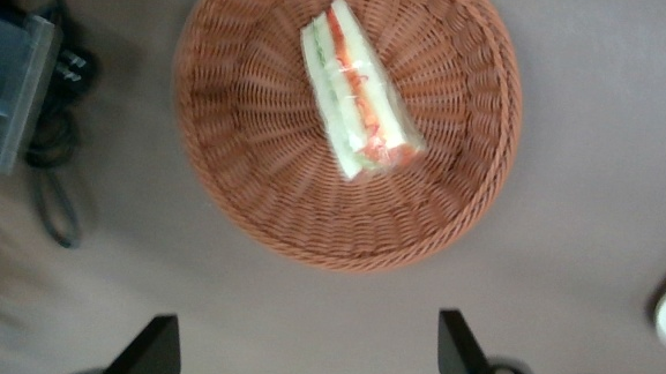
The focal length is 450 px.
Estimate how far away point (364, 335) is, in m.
0.489
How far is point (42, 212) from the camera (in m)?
0.497
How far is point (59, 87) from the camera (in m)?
0.424
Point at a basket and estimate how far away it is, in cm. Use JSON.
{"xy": [254, 101], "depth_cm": 41.3}
